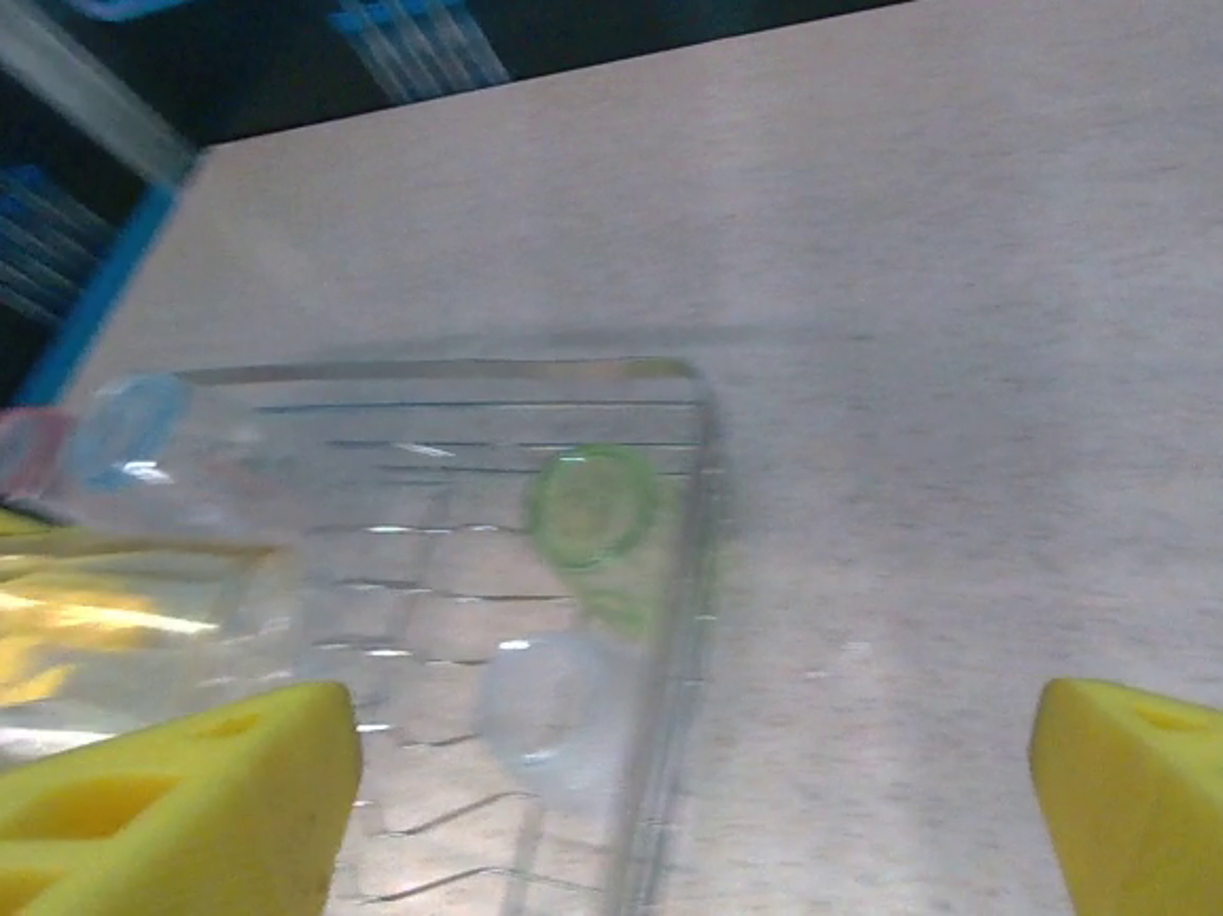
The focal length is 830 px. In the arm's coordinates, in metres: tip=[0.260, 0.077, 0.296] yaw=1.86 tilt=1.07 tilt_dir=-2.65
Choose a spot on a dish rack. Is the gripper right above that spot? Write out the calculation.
Dish rack: pixel (427, 567)
Spot straight below the gripper: (951, 883)
Offset right in the image ≈ -0.269 m
Offset up in the image ≈ 0.170 m
Image right, in the arm's axes = (cos(yaw), sin(yaw)) = (cos(1.86), sin(1.86)) = (-0.285, 0.958)
Image up, in the arm's axes = (-sin(yaw), cos(yaw)) = (-0.958, -0.285)
Move = offset right × image right + offset up × image up = -0.269 × (-0.285, 0.958) + 0.170 × (-0.958, -0.285) = (-0.086, -0.306) m
Target = tip + move = (0.260, 0.077) + (-0.086, -0.306) = (0.174, -0.229) m
Length of the move = √((-0.086)² + (-0.306)²) = 0.318 m
Lined up (within 0.02 m)? 0.318 ≥ 0.02, so no
